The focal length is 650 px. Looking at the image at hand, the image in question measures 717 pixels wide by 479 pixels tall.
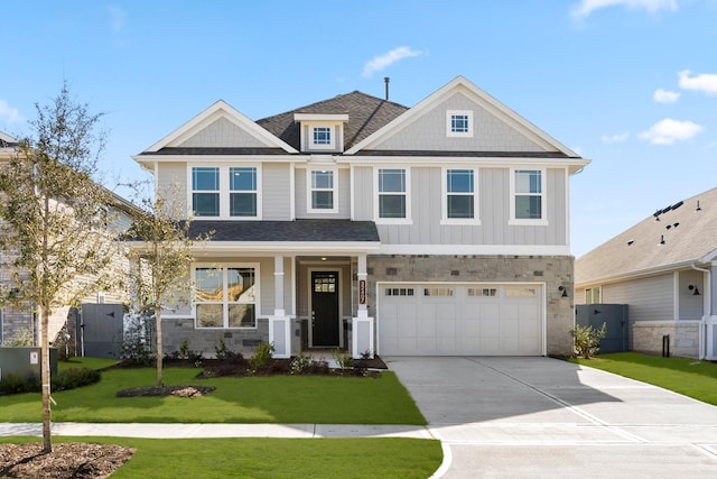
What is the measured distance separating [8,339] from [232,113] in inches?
355

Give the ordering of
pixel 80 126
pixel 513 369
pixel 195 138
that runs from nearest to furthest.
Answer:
pixel 80 126 < pixel 513 369 < pixel 195 138

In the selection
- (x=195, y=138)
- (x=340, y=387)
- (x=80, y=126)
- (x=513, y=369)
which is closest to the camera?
(x=80, y=126)

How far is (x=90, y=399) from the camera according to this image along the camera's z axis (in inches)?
469

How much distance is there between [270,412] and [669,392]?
8.19 metres

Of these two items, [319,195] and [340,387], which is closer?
[340,387]

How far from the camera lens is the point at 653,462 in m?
8.09

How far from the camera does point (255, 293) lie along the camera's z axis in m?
18.9

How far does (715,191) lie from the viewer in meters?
23.5

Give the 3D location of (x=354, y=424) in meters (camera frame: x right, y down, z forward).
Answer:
(-0.06, 2.83, 10.02)

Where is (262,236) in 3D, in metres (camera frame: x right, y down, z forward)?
(-2.61, -0.09, 17.81)

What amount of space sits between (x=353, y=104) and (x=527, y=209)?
7597 millimetres

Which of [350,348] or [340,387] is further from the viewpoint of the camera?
[350,348]

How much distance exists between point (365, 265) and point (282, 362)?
3.83 metres

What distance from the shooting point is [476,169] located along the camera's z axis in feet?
63.8

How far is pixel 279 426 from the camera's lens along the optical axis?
988cm

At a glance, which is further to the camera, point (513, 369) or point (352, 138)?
point (352, 138)

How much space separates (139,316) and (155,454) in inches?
424

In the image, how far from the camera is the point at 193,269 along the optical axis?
61.6ft

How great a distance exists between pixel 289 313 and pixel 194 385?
5527 millimetres

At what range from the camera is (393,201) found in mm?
19406

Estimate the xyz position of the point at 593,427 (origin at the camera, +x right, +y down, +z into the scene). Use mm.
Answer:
(3602, 2888, 10047)

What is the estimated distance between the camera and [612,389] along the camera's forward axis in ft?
44.8
